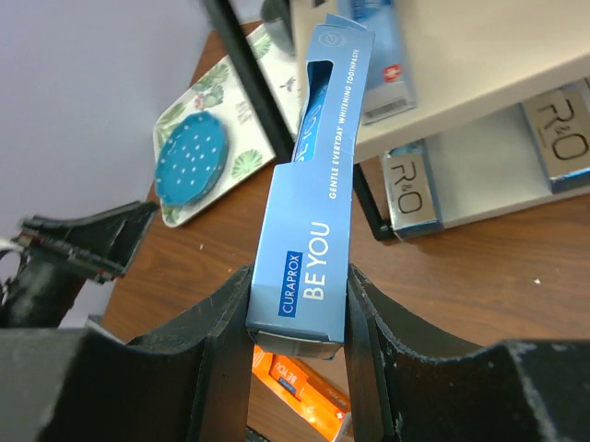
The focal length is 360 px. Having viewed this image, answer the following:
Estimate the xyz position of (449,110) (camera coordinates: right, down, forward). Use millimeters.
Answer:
(92, -72, 225)

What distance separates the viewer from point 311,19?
0.319m

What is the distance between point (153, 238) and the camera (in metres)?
0.727

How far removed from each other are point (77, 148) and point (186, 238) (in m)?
0.281

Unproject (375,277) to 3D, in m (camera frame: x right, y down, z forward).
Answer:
(0.093, 0.065, 0.461)

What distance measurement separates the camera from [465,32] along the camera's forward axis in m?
0.234

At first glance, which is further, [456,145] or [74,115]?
[74,115]

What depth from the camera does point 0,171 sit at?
1.992 feet

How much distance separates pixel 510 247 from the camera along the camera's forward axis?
390 millimetres

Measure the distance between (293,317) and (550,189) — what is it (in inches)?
13.55

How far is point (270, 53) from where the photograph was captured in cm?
68.9

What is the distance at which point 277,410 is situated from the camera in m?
0.480

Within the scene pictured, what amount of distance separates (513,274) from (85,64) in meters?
0.791

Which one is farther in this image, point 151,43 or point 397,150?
point 151,43

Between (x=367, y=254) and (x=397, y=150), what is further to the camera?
(x=367, y=254)

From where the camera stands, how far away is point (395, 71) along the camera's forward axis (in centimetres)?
21.2

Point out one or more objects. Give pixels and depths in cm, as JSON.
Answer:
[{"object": "shelf", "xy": [480, 55], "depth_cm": 22.3}, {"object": "blue toothpaste carton", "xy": [315, 221], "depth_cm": 12.8}]

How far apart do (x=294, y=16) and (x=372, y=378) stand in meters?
0.344
